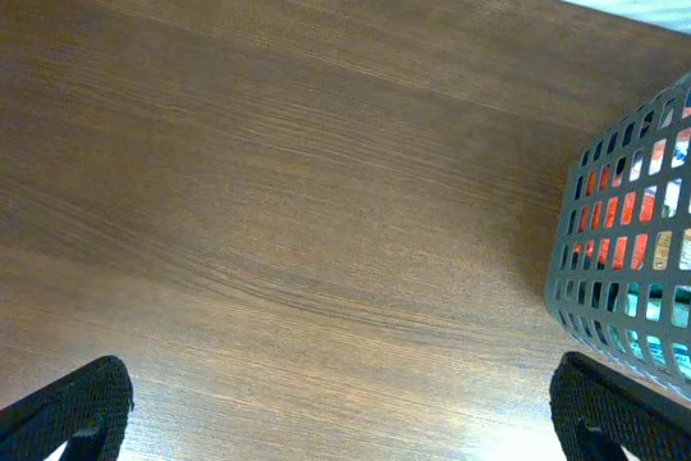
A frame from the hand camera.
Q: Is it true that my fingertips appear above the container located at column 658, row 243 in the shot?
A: no
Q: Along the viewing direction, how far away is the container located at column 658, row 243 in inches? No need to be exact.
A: 11
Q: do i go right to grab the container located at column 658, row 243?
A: yes
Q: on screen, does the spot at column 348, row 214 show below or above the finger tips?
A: above
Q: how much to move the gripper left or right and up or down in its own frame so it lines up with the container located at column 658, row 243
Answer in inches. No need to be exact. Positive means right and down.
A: [8, 2]
